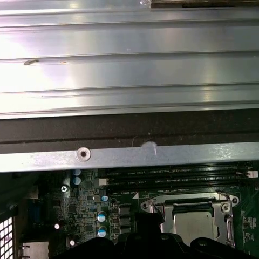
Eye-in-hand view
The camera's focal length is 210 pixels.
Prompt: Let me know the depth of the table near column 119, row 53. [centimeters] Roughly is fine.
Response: roughly 26 centimetres

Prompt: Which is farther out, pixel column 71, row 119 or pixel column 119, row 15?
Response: pixel column 119, row 15

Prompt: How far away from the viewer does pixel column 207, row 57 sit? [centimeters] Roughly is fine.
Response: roughly 26 centimetres

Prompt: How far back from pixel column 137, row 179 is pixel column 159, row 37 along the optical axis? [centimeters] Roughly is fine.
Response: roughly 4 centimetres

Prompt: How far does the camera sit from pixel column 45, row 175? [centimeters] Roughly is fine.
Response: roughly 22 centimetres

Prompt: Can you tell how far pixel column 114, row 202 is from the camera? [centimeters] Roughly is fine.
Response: roughly 22 centimetres

